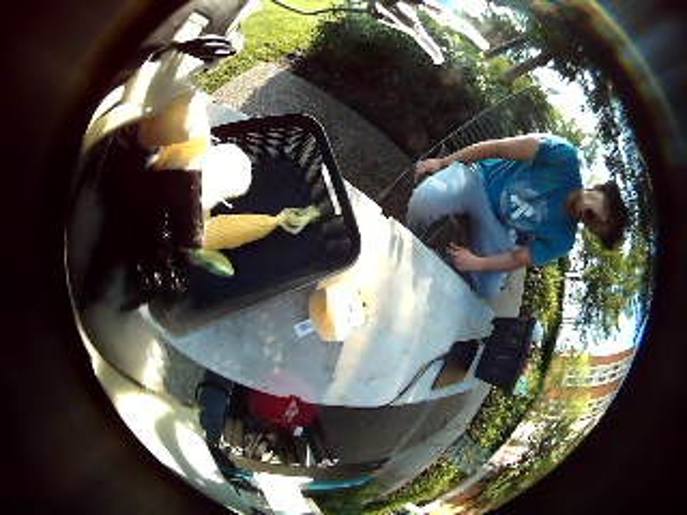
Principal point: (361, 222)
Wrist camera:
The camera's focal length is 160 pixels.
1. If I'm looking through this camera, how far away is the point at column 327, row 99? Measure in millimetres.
1014 millimetres
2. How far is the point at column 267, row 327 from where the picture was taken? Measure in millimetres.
302 millimetres
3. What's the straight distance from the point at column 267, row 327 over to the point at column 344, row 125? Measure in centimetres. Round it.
129 centimetres
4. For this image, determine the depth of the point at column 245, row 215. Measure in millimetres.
260 millimetres
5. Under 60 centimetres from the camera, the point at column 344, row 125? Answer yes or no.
no
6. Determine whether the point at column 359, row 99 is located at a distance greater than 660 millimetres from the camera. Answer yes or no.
yes
